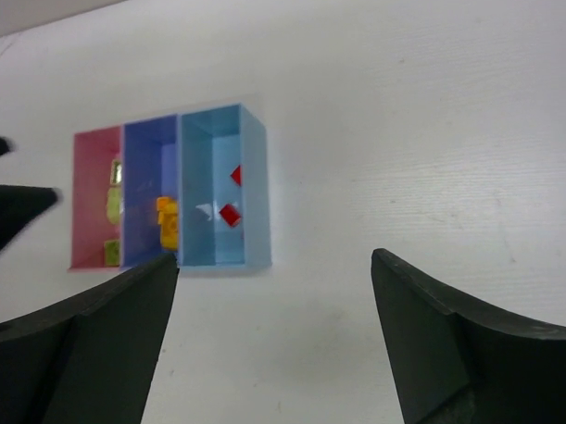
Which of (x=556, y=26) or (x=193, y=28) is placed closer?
(x=556, y=26)

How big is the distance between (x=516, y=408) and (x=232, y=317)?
386mm

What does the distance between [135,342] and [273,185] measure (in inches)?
12.76

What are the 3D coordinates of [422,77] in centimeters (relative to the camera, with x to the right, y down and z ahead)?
(14.9, -14.3, 38.5)

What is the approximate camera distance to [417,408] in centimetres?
10.0

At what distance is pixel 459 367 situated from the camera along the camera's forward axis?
0.07 metres

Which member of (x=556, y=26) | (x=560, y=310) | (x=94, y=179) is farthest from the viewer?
(x=94, y=179)

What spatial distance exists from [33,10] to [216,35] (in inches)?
12.39

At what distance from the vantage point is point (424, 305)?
0.09 meters

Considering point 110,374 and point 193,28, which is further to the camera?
point 193,28

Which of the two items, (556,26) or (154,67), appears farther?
(154,67)

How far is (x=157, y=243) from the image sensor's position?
450 millimetres

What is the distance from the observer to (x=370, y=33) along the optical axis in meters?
0.41

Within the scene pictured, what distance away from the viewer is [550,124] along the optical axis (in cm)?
34.3

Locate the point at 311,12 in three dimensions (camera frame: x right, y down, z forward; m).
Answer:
(0.034, -0.239, 0.434)

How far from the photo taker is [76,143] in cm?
43.7

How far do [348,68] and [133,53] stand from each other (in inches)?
12.13

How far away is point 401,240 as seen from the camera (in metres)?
0.37

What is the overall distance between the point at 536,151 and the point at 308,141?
0.743ft

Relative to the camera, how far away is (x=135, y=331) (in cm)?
11.0

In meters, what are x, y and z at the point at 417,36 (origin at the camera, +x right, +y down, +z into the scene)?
(0.146, -0.190, 0.392)

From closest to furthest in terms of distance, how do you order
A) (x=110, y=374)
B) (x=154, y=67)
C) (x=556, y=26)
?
(x=110, y=374)
(x=556, y=26)
(x=154, y=67)

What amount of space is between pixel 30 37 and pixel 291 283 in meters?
0.58
